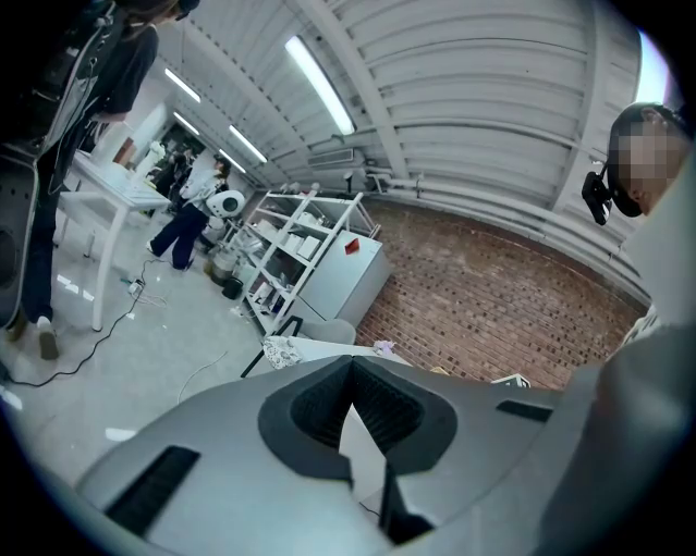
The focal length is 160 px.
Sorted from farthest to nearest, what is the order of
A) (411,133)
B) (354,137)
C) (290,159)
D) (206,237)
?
(290,159) → (206,237) → (354,137) → (411,133)

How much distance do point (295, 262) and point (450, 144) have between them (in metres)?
2.37

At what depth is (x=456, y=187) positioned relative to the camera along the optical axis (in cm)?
145.5

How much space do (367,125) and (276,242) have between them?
1.96m

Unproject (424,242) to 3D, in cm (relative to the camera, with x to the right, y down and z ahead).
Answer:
(94.4, -44.6, 190.3)

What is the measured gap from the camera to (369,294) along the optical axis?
1.71m

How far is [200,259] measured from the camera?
239.5 centimetres

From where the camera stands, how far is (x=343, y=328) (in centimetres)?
127.4

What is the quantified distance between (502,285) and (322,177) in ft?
10.90

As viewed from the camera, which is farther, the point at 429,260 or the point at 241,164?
the point at 241,164

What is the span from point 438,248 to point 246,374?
2.27 m

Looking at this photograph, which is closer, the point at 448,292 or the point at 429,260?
the point at 448,292

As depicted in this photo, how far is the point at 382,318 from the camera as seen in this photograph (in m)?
1.80

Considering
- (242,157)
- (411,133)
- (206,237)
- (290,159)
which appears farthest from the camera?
(242,157)

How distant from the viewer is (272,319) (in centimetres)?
189.6

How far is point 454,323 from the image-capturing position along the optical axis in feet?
4.67

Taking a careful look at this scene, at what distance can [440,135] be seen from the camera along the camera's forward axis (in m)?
1.32

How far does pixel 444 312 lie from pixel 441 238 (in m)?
0.90

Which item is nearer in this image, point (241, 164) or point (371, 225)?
point (371, 225)

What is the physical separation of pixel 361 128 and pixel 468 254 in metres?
1.97

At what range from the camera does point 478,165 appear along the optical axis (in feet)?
4.40

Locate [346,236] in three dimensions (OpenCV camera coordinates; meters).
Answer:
(-0.011, -0.427, 1.659)

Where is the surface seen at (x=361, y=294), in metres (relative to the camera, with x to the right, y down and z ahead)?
(0.126, 0.158, 1.569)
